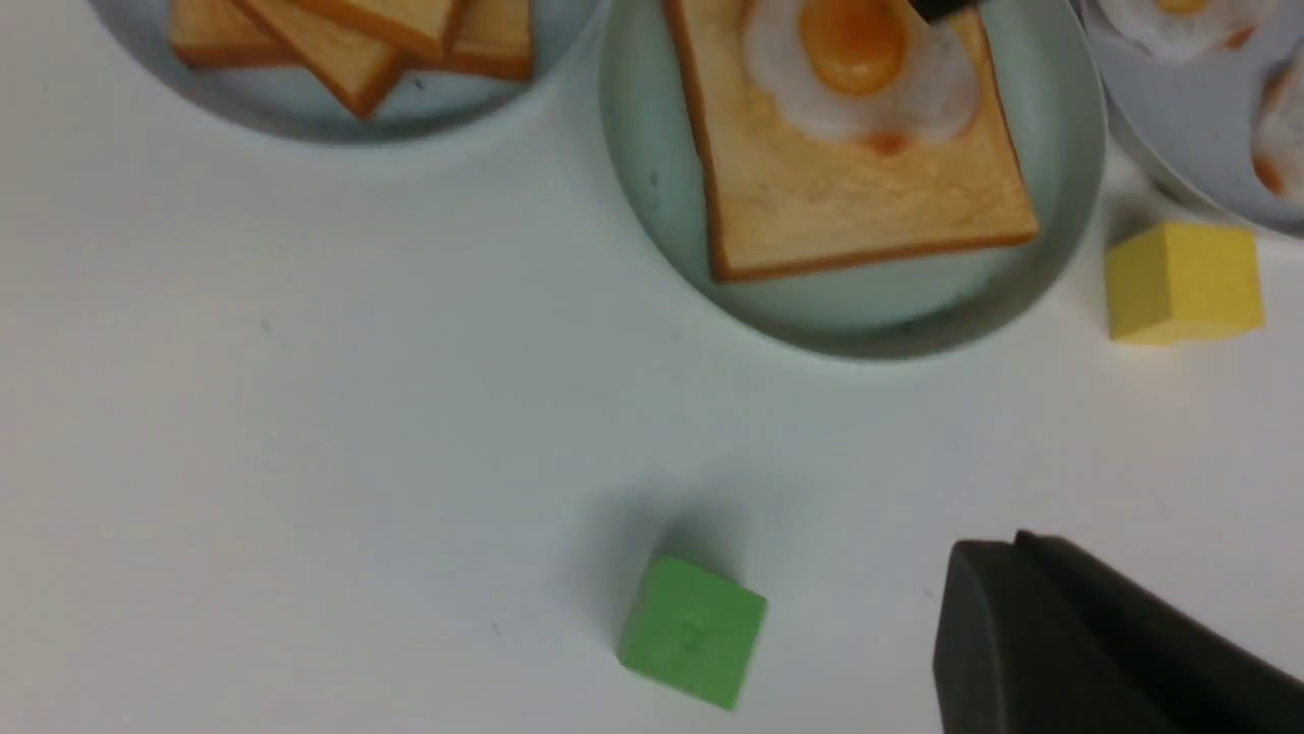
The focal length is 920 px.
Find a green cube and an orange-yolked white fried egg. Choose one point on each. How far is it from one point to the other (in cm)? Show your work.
Green cube: pixel (695, 618), depth: about 27.1 cm
Orange-yolked white fried egg: pixel (867, 74), depth: about 32.4 cm
Gap across the image: about 18.8 cm
Depth gap = 32.4 - 27.1 = 5.3 cm
Total distance = sqrt(gap across the image^2 + depth gap^2) = sqrt(18.8^2 + 5.3^2) = 19.5 cm
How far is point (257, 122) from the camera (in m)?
0.302
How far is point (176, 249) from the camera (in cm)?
30.3
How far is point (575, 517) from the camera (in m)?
0.305
